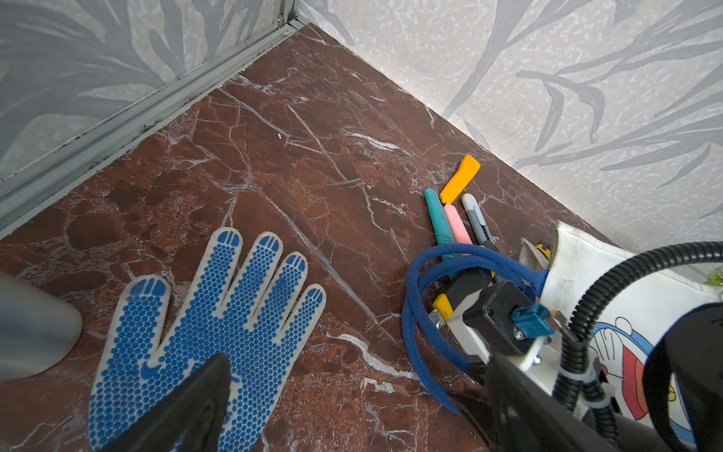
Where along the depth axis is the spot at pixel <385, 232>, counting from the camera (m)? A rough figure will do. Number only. 0.34
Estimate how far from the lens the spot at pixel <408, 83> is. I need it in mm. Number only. 547
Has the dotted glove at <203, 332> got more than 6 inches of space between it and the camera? Yes.
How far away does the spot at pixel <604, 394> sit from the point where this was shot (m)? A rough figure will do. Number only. 0.14
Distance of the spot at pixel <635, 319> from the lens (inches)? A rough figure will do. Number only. 13
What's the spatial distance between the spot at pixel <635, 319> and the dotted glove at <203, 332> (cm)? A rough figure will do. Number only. 51
